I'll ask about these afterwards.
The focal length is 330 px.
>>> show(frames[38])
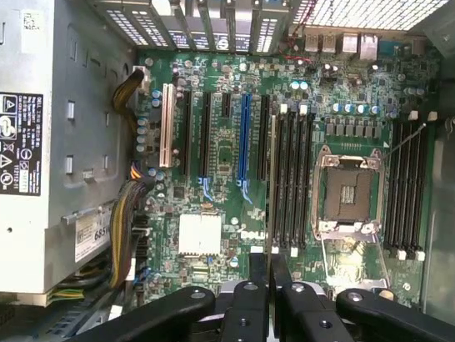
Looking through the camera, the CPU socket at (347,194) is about 13.8 inches away.
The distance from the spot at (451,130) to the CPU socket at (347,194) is 4.8 inches.
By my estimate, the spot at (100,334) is 3.2 inches from the camera.
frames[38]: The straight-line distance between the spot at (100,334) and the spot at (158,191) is 10.9 inches.
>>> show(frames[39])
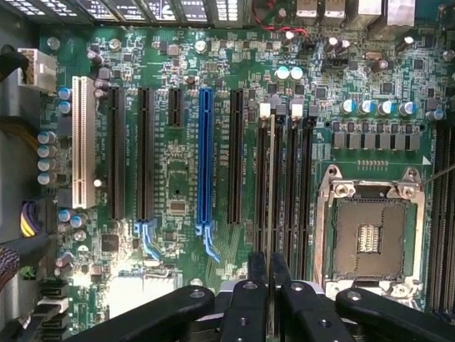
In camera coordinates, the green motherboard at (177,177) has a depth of 9.0 inches.
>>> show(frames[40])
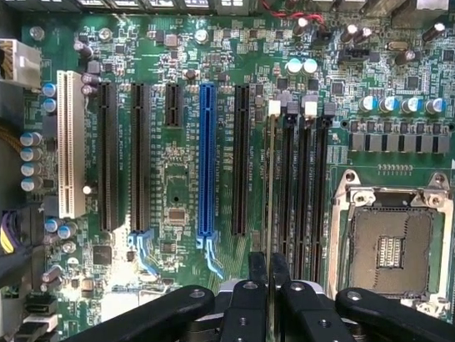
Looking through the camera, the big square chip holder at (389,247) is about 7.9 inches away.
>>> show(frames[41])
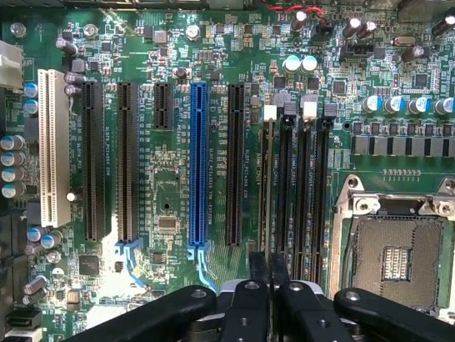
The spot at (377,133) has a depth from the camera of 7.2 inches.
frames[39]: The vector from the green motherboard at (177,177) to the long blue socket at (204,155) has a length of 1.0 inches.
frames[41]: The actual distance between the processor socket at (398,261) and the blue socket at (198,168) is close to 5.0 inches.
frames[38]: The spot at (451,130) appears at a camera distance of 12.7 inches.
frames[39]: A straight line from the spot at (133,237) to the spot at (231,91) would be 4.7 inches long.
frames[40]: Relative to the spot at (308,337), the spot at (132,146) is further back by 4.6 inches.
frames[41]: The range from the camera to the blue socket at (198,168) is 7.2 inches.
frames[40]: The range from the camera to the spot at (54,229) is 7.9 inches.
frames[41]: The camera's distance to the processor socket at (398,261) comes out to 7.3 inches.
